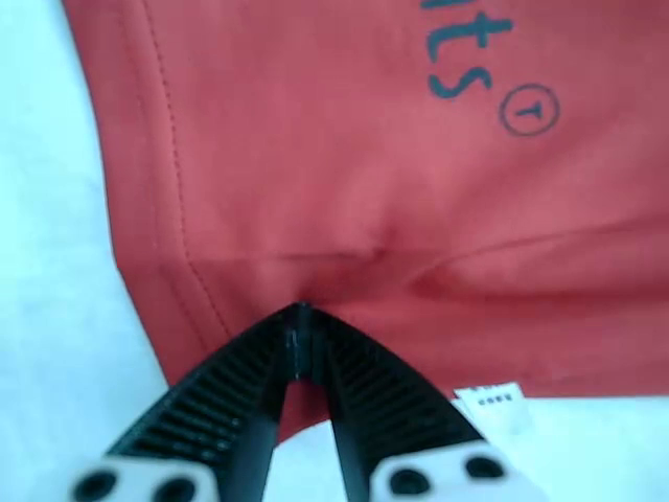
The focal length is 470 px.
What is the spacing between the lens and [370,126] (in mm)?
117

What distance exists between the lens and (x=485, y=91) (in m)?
0.116

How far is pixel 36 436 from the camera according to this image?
0.458 ft

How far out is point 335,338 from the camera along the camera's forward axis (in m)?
0.115

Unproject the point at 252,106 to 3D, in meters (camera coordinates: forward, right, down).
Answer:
(0.117, -0.020, -0.036)

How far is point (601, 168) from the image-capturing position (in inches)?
4.68

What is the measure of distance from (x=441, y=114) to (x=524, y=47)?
0.025 m

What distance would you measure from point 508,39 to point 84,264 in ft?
0.404

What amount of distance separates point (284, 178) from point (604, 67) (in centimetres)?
8.2

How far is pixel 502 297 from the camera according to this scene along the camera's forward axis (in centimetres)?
12.6

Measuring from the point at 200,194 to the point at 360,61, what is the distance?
2.03 inches

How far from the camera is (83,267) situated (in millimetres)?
128

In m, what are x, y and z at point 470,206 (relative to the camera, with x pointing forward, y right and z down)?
(0.120, 0.035, -0.011)

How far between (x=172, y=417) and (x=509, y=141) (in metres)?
0.099

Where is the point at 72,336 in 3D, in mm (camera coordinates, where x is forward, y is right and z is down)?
(133, -73, 24)

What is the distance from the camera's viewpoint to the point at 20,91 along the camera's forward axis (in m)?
0.121

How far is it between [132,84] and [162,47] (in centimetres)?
1.2

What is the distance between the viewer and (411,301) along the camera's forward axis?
12.7 centimetres
